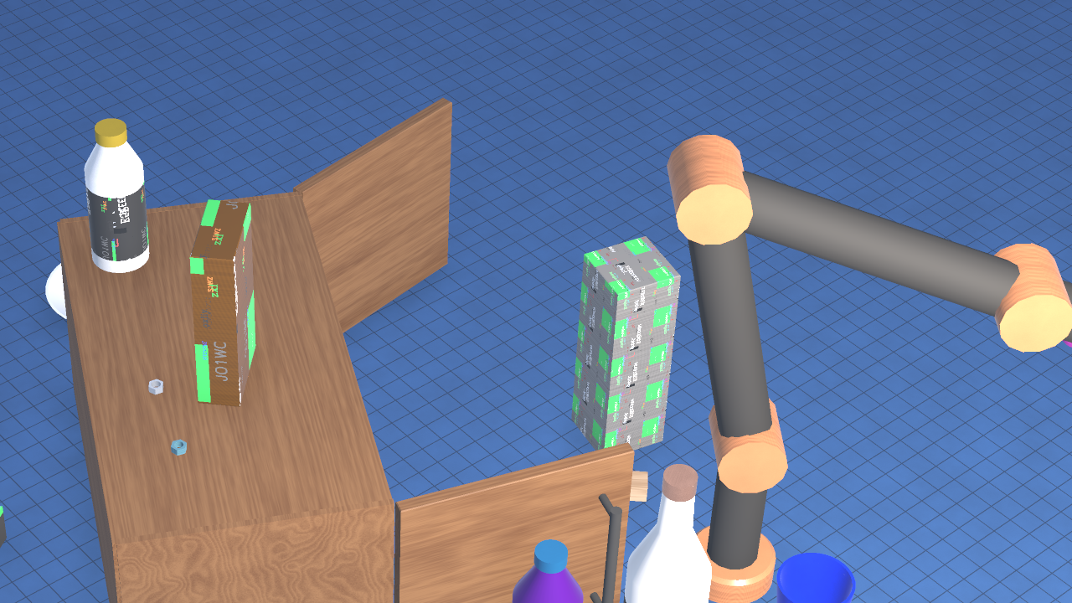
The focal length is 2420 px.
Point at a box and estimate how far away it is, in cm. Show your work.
Position in the image: (625, 344)
Edges: (577, 340), (672, 347)
Apparent size = √((672 − 577)² + (347 − 340)²) = 95 px
Physical size ≈ 10.0 cm
Depth = focal length × physical size / apparent size = 2420 × 10.0 / 95 = 254.7 cm
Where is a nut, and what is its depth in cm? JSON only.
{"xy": [157, 384], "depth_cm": 225.3}
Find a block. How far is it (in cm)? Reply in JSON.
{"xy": [639, 486], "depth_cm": 248.1}
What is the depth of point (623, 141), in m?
2.978
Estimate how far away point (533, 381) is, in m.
2.629
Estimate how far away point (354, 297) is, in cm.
265.7
